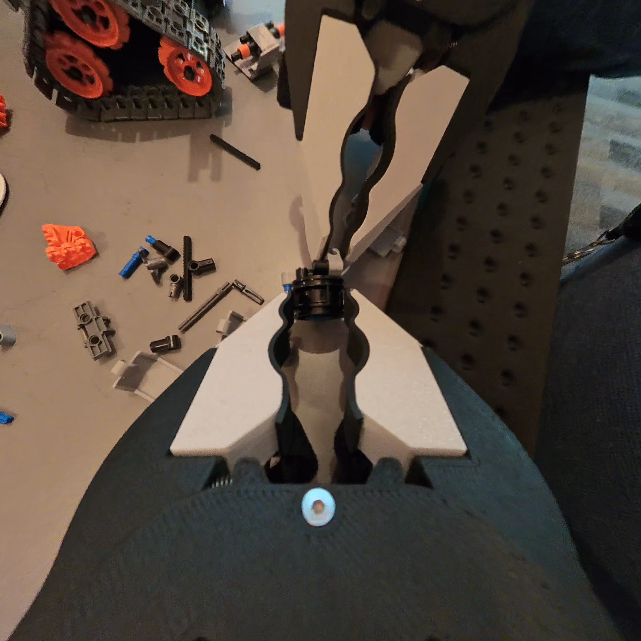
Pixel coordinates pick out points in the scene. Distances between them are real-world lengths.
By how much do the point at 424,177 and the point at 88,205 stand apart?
227mm

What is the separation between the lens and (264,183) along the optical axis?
20.4cm

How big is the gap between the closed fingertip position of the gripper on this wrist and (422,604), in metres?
0.127

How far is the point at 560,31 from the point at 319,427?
0.307 metres

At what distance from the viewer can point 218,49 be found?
19.3 cm

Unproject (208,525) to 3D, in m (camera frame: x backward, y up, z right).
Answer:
(-0.047, -0.036, -0.020)

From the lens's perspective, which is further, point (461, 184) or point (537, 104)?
point (537, 104)

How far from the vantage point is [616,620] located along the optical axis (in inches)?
6.23

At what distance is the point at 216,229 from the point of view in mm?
193

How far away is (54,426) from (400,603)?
206 millimetres

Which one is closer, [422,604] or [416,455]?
[422,604]

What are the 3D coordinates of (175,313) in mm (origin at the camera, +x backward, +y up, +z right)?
(-176, 4, -95)

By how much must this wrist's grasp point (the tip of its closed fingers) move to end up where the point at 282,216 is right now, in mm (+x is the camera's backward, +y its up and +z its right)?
(-45, 60, -28)

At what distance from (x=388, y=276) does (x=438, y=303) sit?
0.041 meters

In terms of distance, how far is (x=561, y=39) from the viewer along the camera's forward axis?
18.6 centimetres

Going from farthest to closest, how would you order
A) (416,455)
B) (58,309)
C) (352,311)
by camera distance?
(58,309), (352,311), (416,455)

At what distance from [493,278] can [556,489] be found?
0.129 meters

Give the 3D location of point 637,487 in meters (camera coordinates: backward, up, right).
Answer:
(-0.126, -0.078, 0.149)

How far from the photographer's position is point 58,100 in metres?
0.199

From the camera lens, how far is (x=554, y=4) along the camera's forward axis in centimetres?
16.9

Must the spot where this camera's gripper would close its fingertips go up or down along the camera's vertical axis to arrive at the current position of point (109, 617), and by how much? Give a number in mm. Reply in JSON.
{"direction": "down", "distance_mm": 57}

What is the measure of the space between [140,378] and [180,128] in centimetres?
19.4

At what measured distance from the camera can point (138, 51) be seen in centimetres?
22.0

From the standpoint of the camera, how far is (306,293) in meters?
0.140

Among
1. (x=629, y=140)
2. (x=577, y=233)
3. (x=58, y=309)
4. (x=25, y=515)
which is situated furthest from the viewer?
(x=629, y=140)

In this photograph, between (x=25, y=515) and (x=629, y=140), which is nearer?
(x=25, y=515)

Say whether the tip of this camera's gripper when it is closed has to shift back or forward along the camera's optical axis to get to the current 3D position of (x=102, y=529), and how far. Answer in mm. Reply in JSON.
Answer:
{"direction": "back", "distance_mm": 102}
